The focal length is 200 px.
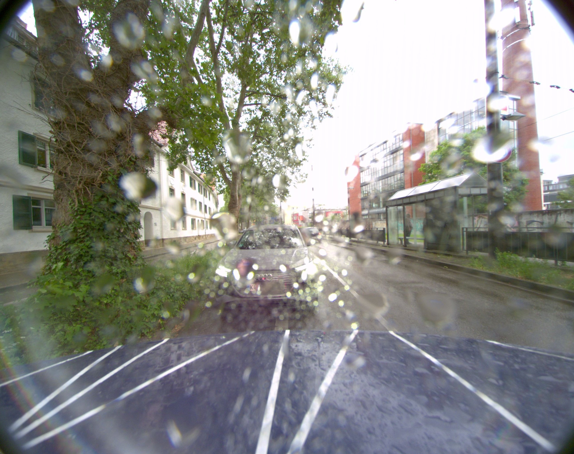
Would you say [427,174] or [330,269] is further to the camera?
[427,174]

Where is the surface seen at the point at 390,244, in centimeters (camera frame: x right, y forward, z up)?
(596, 1171, -89)

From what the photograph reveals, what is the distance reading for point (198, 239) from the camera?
102 feet

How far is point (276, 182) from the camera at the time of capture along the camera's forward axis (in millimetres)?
18926

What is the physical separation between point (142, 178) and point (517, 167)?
136ft

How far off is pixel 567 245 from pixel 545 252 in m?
0.46

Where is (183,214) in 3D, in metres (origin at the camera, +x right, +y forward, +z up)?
(-13.05, 25.18, 1.79)

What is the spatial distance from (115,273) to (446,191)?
10.4 m

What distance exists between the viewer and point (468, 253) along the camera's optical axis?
23.8 ft

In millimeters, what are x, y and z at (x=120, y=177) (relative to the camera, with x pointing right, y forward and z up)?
(-2670, 3211, 819)

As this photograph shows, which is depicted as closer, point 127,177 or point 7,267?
point 127,177

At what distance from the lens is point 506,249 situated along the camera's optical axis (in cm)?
616

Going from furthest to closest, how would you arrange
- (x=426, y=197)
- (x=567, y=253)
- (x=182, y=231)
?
(x=182, y=231) > (x=426, y=197) > (x=567, y=253)

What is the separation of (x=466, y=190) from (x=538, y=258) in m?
3.07

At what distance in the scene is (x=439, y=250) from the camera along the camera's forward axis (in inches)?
331

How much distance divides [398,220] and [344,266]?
19.5 feet

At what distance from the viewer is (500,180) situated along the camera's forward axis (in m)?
22.7

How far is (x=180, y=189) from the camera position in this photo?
2450 cm

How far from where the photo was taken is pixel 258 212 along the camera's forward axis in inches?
1854

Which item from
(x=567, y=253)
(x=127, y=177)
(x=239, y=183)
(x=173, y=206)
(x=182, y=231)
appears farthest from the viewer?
(x=182, y=231)

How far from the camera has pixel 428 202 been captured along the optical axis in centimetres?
888

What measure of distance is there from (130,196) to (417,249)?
10903 mm

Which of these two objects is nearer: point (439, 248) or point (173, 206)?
point (439, 248)
